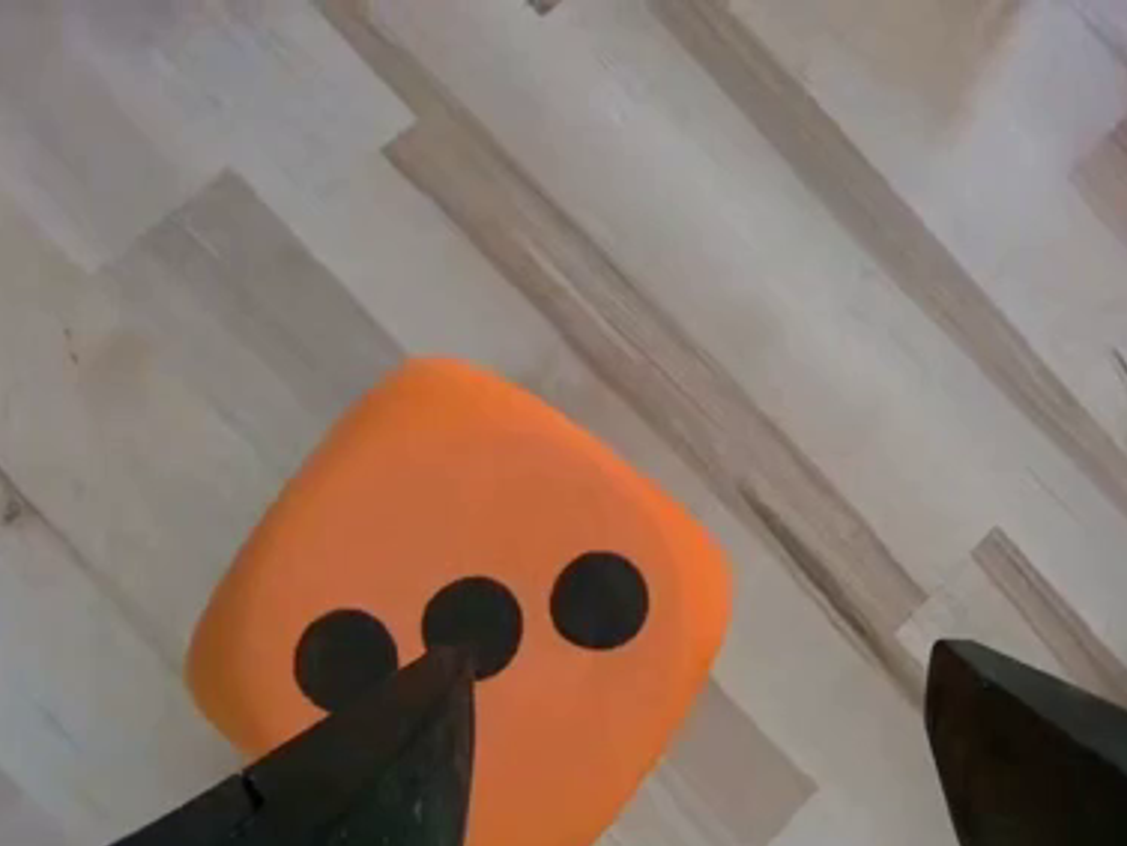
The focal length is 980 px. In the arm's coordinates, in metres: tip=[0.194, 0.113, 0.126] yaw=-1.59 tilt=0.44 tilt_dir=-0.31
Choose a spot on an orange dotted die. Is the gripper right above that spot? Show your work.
Orange dotted die: at (467, 533)
Going straight down, the gripper lands at: (645, 659)
Error right in the image: about -0.030 m
Error up in the image: about 0.021 m
Image right, in the arm's axes = (cos(yaw), sin(yaw)) = (cos(-1.59), sin(-1.59)) = (-0.019, -1.000)
Image up, in the arm's axes = (-sin(yaw), cos(yaw)) = (1.000, -0.019)
Move = error right * image right + error up * image up = -0.030 * (-0.019, -1.000) + 0.021 * (1.000, -0.019) = (0.022, 0.030) m
Target = tip + move = (0.194, 0.113) + (0.022, 0.030) = (0.216, 0.143) m
Distance to move = sqrt(0.022^2 + 0.030^2) = 0.037 m
Lined up (within 0.02 m)? 0.037 >= 0.02, so no
